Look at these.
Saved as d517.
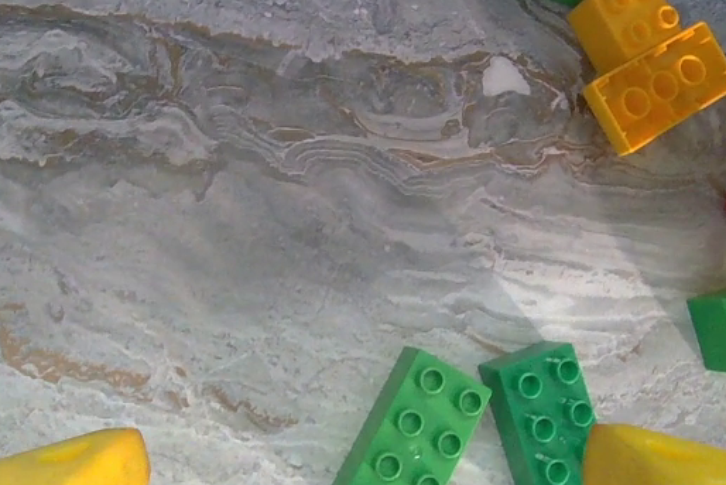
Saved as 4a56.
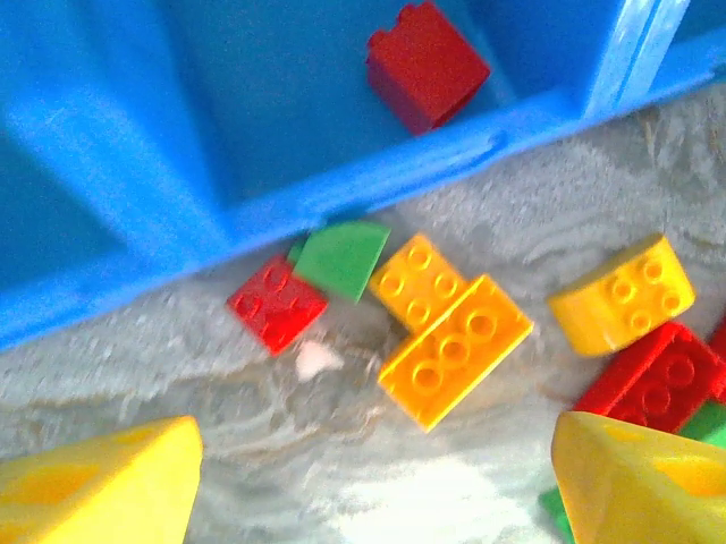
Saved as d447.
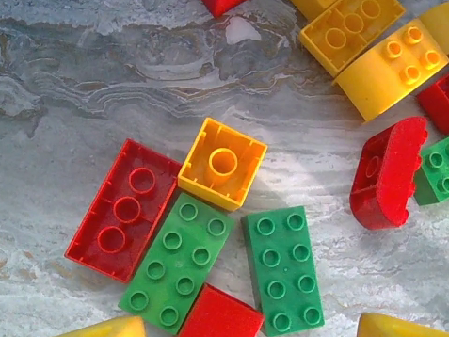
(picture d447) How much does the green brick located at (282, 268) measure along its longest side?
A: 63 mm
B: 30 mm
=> A
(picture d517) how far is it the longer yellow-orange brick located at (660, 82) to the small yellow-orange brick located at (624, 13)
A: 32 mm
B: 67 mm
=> A
